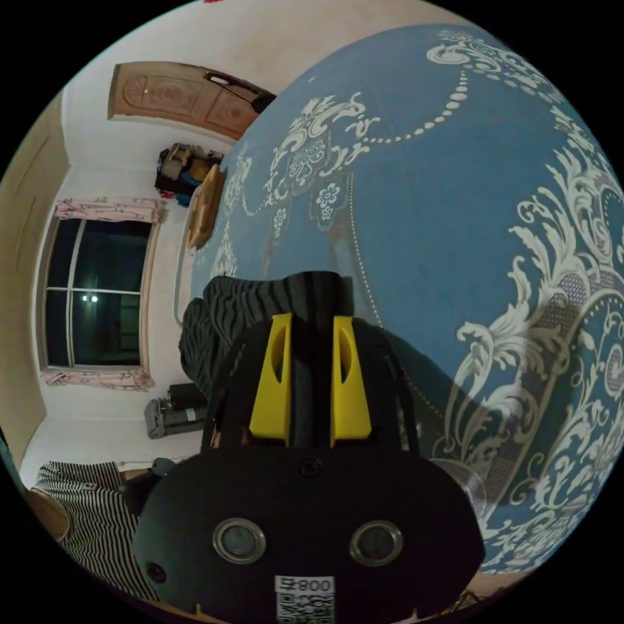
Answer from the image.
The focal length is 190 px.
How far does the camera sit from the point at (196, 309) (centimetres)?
Roughly 55.2cm from the viewpoint.
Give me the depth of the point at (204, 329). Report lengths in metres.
The camera is 0.485m from the point at (204, 329).
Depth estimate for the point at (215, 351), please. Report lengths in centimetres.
Maybe 45.7cm.
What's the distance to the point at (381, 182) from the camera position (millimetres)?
The point at (381, 182) sits about 168mm away.
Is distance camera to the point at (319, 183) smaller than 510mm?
yes
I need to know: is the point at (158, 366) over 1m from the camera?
yes
